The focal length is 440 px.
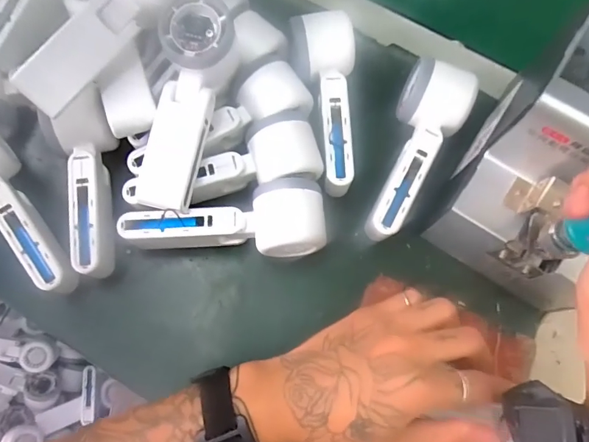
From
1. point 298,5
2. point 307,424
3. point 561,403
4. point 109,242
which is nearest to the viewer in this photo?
point 561,403

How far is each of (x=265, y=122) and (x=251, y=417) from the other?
231 mm

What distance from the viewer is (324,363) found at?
0.28m

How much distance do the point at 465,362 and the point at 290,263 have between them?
159mm

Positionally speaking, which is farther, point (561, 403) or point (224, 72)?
point (224, 72)

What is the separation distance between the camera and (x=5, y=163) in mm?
361

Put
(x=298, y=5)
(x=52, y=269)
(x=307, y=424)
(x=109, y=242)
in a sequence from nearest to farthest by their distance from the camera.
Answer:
(x=307, y=424), (x=52, y=269), (x=109, y=242), (x=298, y=5)

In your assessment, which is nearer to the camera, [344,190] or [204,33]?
[204,33]

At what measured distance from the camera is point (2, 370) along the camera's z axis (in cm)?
70.1

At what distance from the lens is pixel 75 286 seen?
34.4 cm

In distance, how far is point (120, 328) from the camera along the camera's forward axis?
360mm

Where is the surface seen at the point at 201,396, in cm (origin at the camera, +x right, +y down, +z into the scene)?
(-6.2, 11.7, 28.5)

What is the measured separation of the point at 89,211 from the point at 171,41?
147 mm

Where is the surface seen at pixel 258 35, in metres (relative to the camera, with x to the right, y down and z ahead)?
(-0.032, -0.162, 0.393)

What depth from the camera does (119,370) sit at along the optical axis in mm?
360

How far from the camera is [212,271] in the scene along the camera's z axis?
0.38 metres

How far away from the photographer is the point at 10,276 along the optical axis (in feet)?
1.09

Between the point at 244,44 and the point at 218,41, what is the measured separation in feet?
0.17

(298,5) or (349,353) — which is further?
(298,5)

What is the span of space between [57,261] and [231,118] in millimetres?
182

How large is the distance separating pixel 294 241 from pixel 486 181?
150 millimetres

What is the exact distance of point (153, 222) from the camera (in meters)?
0.35

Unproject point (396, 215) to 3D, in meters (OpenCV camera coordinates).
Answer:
(0.083, -0.004, 0.364)
